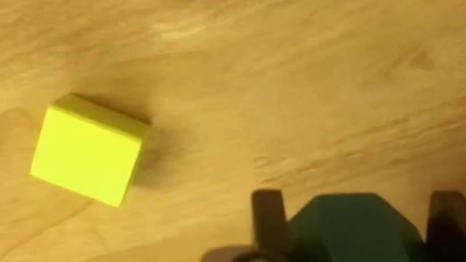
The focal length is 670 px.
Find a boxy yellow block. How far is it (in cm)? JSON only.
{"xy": [87, 154], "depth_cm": 23.3}
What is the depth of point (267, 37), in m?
0.241
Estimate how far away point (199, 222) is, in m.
0.274
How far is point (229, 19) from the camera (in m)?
0.240
